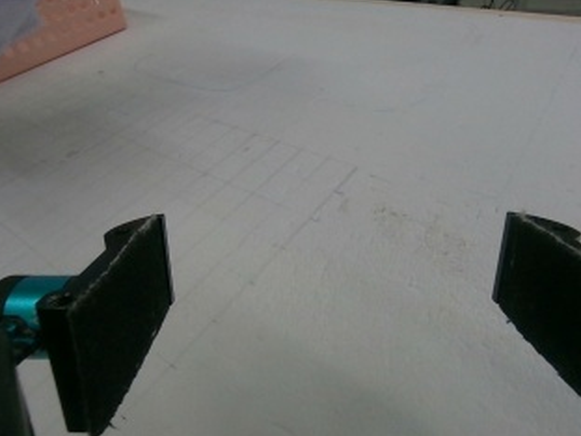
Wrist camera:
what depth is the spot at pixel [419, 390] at Roughly 13.9 cm
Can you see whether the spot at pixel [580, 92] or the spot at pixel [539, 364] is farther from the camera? The spot at pixel [580, 92]
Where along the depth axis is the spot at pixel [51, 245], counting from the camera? Roughly 21.7 cm
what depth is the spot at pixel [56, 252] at Roughly 21.2 cm
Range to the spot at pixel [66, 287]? Roughly 6.9 cm
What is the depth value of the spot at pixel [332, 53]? Roughly 35.3 cm
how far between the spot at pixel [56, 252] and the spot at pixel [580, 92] Roughly 33.2 cm
